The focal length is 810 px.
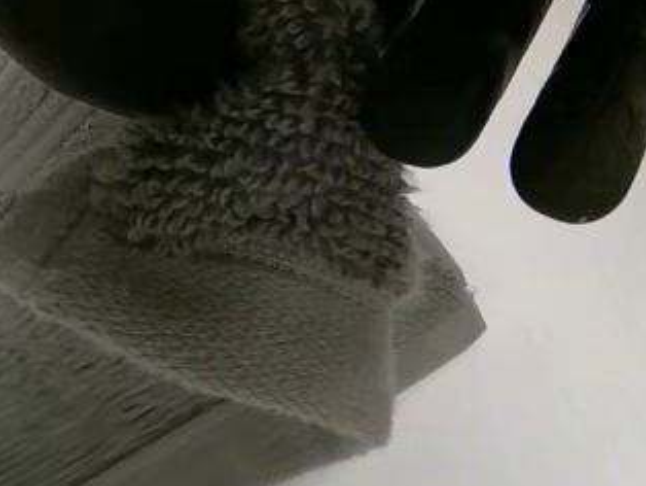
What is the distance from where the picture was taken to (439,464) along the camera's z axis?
29.8 centimetres

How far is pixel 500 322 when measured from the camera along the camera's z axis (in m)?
0.358

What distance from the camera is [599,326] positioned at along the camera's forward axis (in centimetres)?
40.1

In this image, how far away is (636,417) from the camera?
1.254 feet

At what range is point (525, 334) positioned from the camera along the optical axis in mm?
364

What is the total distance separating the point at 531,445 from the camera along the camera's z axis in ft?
1.087

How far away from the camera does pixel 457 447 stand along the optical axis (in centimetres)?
30.8

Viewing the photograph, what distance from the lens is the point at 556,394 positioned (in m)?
0.356
